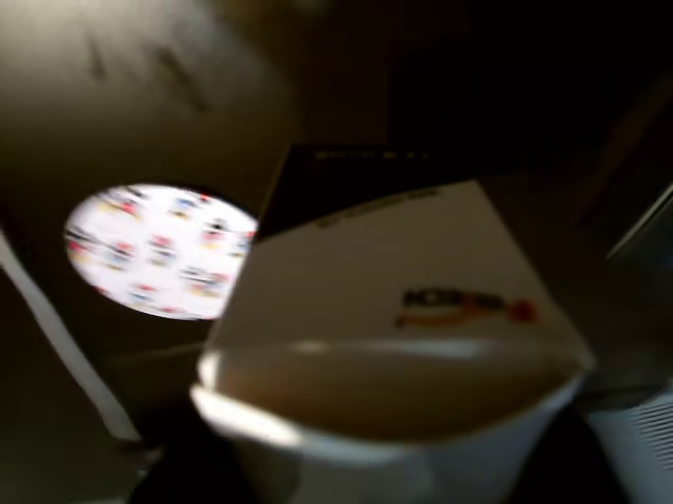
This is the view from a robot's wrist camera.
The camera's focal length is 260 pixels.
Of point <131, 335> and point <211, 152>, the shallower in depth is point <211, 152>.
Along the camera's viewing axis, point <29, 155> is eighteen centimetres out.
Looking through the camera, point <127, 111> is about sixteen centimetres away.
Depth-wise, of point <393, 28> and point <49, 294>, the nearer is point <393, 28>.
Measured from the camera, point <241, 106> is sixteen centimetres away.
